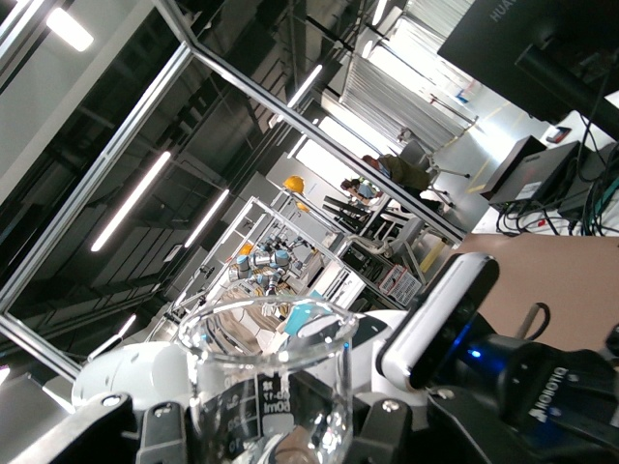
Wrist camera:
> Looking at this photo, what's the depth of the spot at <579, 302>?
The spot at <579, 302> lies at roughly 62.6 cm from the camera.
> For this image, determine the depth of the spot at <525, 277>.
From the viewpoint of this photo, the spot at <525, 277> is 80.7 cm away.
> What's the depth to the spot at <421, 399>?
The scene depth at the spot at <421, 399> is 18.8 cm.
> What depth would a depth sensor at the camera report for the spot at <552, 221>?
Seen from the camera, the spot at <552, 221> lies at a depth of 86.5 cm.
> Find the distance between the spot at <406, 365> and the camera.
The camera sees the spot at <406, 365> at a depth of 18.5 cm.
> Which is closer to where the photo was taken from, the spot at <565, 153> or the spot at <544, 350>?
Of the spot at <565, 153> and the spot at <544, 350>, the shallower in depth is the spot at <544, 350>.
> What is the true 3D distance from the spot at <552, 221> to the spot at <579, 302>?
The straight-line distance between the spot at <552, 221> and the spot at <579, 302> is 29.8 cm.
